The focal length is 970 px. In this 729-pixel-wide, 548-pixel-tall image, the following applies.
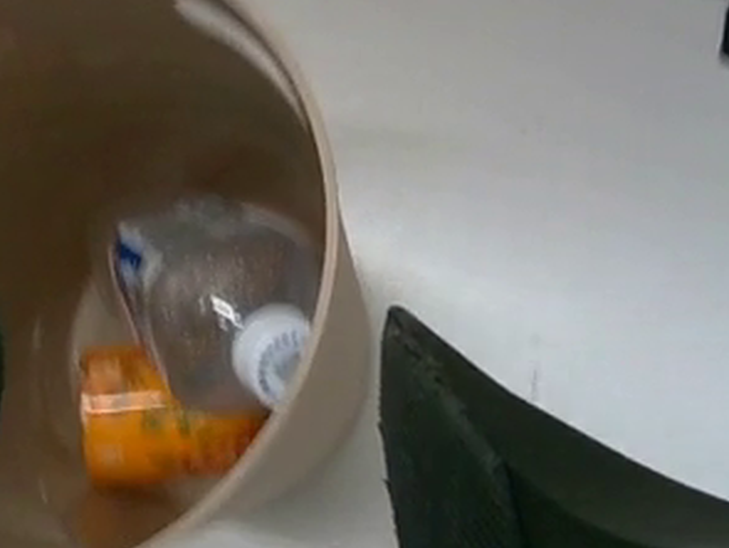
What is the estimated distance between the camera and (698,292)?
477mm

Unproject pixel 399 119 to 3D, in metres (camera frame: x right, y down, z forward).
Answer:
(0.017, -0.081, 0.511)

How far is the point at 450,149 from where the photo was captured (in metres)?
0.504

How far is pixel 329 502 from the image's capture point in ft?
1.555

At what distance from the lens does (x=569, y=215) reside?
19.31 inches

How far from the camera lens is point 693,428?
0.464m

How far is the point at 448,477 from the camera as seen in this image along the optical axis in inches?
3.93

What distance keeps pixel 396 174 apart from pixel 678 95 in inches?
5.63

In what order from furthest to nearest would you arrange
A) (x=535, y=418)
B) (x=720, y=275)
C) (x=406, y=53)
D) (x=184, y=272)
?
(x=406, y=53) → (x=720, y=275) → (x=184, y=272) → (x=535, y=418)

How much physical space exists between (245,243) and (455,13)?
0.226 m

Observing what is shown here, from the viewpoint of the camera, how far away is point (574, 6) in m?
0.513

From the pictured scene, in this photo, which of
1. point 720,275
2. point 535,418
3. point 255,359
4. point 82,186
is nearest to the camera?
point 535,418

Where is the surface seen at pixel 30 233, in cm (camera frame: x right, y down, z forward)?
(-14.8, -1.8, 41.6)

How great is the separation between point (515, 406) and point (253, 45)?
20.6 centimetres

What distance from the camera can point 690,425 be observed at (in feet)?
1.525

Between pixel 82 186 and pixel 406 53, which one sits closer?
pixel 82 186

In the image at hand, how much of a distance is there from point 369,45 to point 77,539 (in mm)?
298

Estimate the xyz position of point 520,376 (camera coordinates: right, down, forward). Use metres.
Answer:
(0.072, 0.048, 0.477)

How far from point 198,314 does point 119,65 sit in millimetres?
96

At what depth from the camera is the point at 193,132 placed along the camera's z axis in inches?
15.76

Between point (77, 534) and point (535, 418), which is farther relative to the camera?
point (77, 534)

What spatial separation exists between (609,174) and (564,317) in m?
0.075
